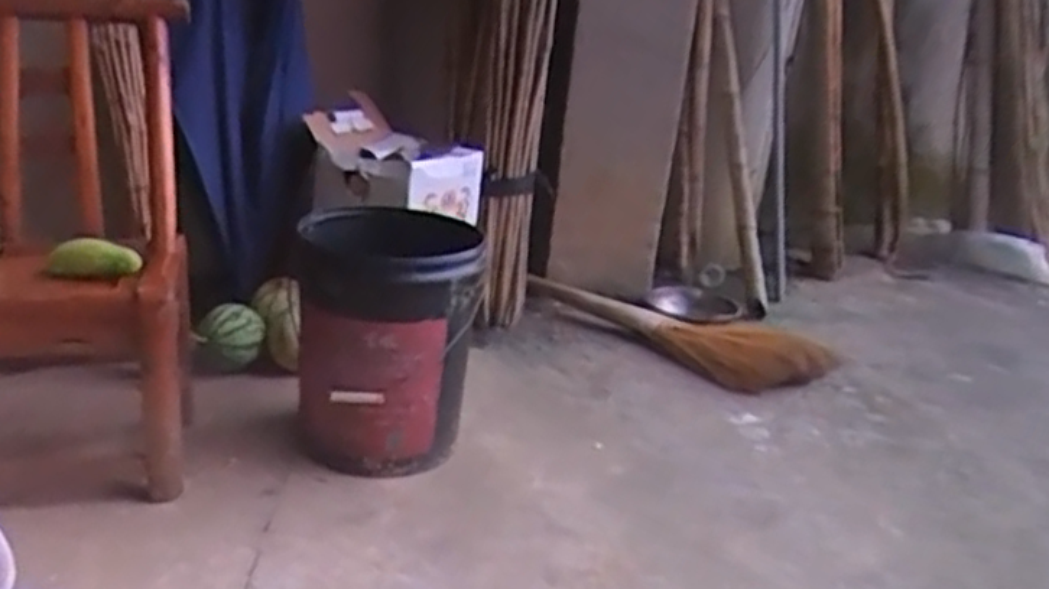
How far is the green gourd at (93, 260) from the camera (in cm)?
132.9
